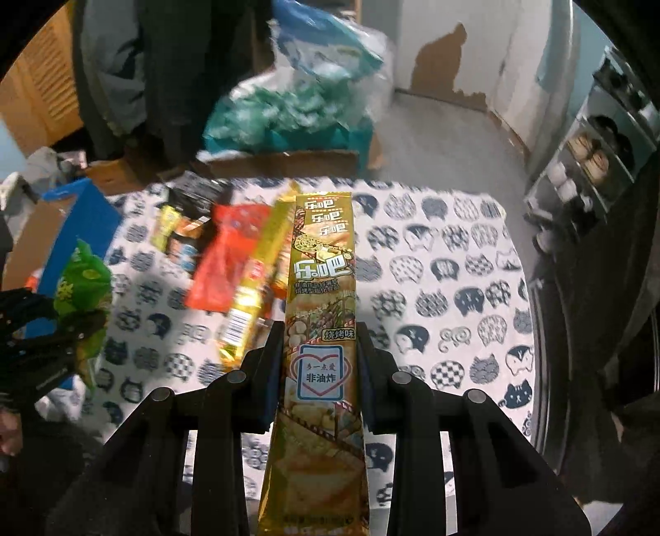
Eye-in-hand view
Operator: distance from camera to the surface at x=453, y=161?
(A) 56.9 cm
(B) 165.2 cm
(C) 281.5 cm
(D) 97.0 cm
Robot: D
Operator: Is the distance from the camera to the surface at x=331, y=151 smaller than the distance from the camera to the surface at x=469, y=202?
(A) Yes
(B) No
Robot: B
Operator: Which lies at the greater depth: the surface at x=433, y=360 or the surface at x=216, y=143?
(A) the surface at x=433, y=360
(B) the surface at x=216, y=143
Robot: B
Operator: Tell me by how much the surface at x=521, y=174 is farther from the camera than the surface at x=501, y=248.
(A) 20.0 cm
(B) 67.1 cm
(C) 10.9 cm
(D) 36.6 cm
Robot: B
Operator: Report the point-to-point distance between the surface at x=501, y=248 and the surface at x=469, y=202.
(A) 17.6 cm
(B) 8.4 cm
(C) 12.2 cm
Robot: B
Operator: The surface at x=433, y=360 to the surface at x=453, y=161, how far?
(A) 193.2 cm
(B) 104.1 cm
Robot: B
